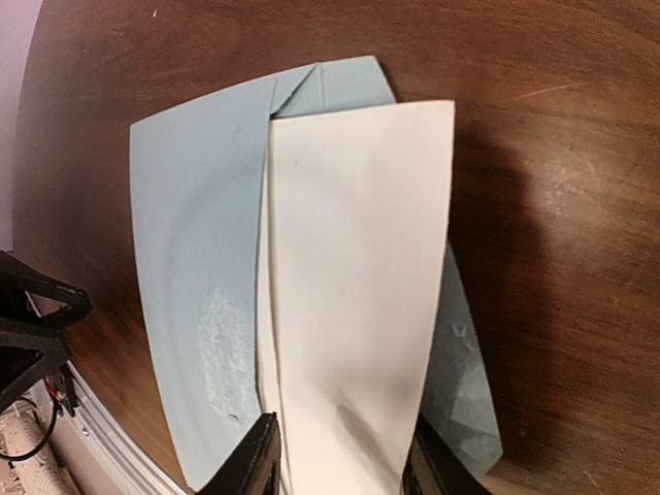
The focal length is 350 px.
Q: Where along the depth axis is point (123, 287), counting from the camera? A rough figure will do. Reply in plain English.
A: About 0.17 m.
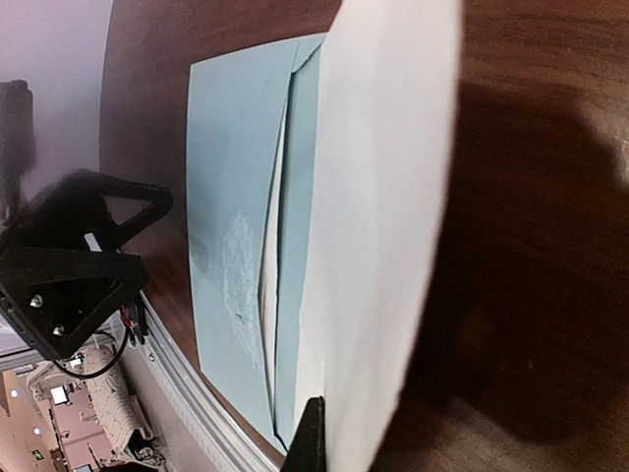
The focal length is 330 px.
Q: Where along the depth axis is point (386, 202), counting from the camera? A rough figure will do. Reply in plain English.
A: About 0.10 m.
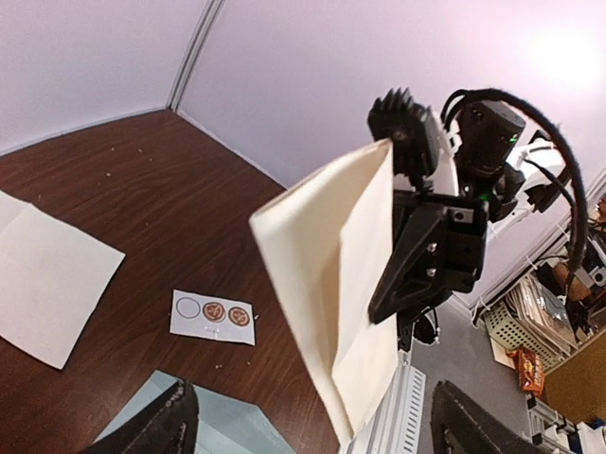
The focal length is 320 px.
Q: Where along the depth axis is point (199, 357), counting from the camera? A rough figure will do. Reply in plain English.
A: About 0.35 m.
